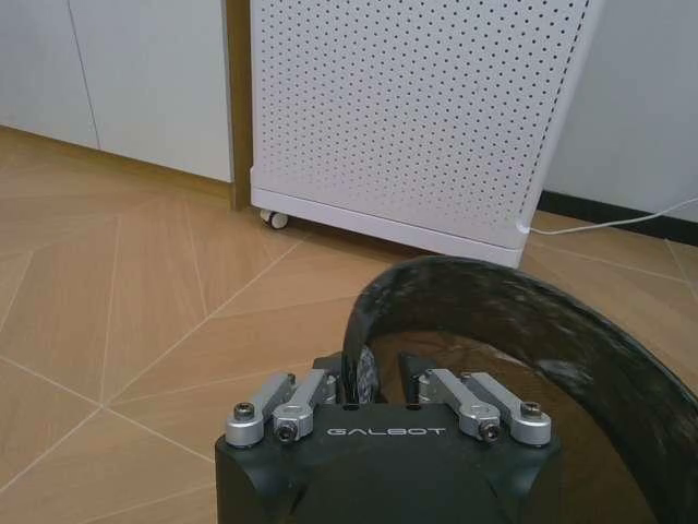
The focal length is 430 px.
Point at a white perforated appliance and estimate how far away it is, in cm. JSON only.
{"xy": [410, 115], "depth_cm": 70.7}
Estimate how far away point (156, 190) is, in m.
1.023
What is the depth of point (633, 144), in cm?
104.5
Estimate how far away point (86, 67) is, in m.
0.939
